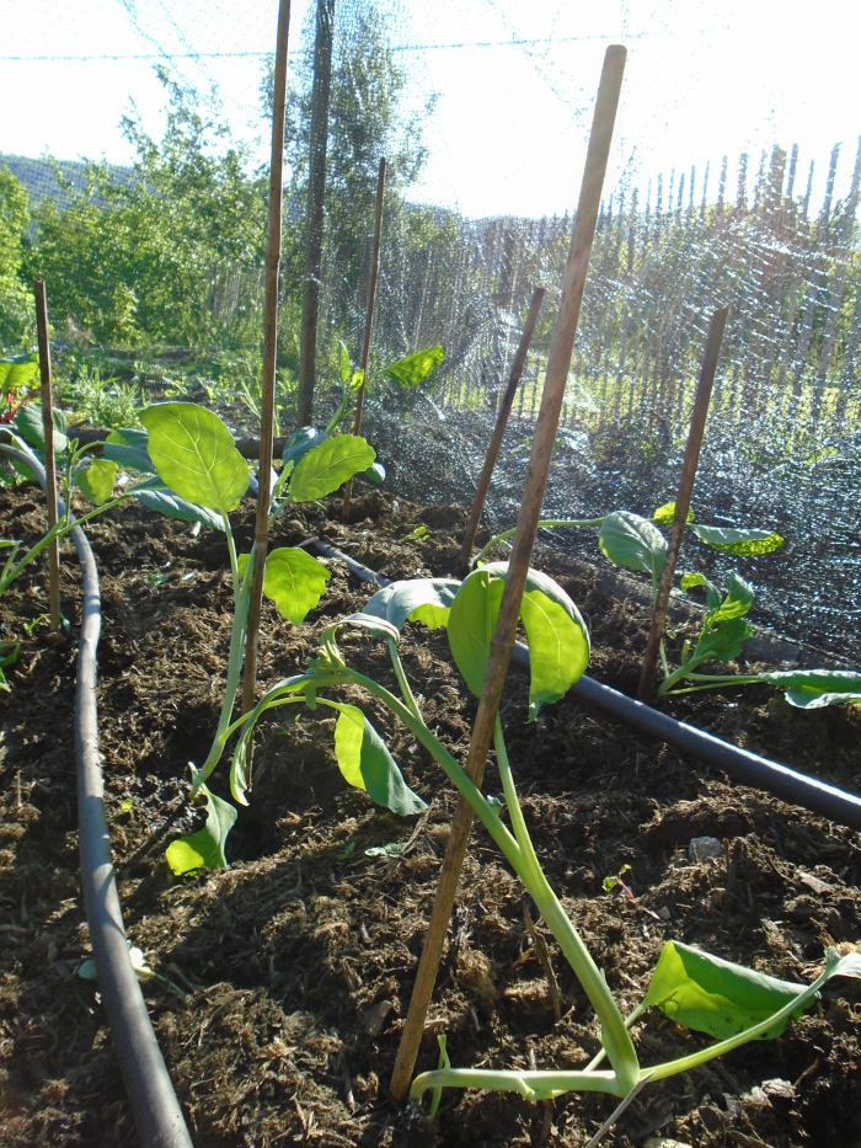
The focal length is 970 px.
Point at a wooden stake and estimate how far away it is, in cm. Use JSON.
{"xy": [523, 555], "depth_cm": 43.8}
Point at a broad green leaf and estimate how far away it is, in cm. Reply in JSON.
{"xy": [716, 993], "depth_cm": 48.5}
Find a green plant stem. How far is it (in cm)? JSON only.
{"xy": [567, 933], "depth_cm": 48.5}
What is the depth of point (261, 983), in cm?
61.4
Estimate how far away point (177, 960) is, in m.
0.630
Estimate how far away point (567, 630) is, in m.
0.517
